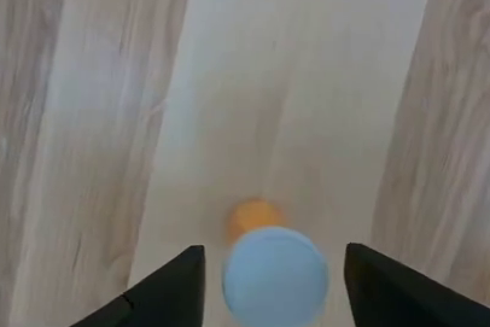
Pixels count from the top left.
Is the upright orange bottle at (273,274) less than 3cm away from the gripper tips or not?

Yep.

